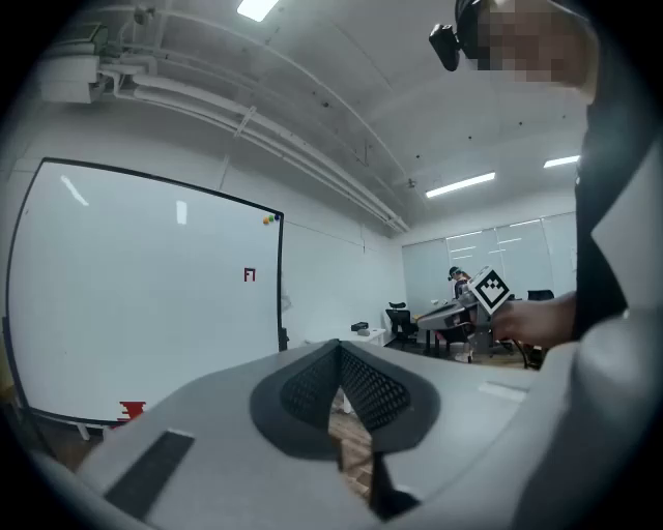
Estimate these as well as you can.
From the camera, how far is pixel (333, 164)?
Answer: 5.5 ft
What's the depth of pixel (345, 216) in this frame?
Answer: 9.1 ft
What's the camera depth reading for pixel (385, 357)?
Answer: 0.3 ft
Guess how far pixel (217, 202) is from the lens.
Answer: 1.7 ft
Is pixel (336, 145) at less than 3 ft from the camera?
Answer: no
Of pixel (393, 218) and pixel (357, 305), which one is farther from the camera?
Answer: pixel (393, 218)
